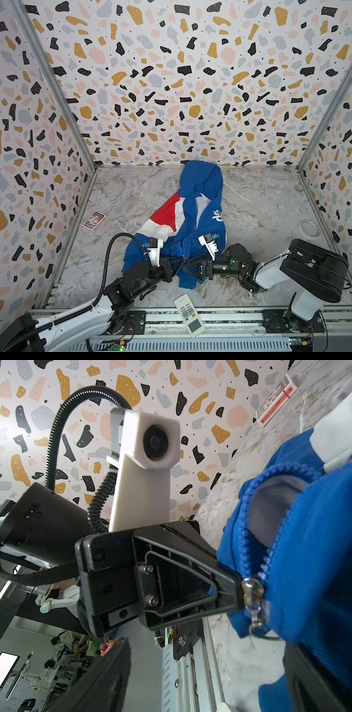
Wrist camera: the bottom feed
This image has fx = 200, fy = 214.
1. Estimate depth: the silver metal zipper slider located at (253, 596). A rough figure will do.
82 millimeters
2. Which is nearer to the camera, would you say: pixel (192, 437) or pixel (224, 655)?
Pixel (224, 655)
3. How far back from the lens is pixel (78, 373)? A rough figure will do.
510 millimeters
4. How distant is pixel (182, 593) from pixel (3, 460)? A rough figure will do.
663 millimeters
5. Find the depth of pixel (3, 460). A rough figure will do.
586 millimeters
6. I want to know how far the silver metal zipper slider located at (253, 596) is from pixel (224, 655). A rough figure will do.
183 millimeters
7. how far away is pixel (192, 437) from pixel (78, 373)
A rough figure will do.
297 millimeters
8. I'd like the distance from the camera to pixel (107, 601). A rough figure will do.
139 millimeters
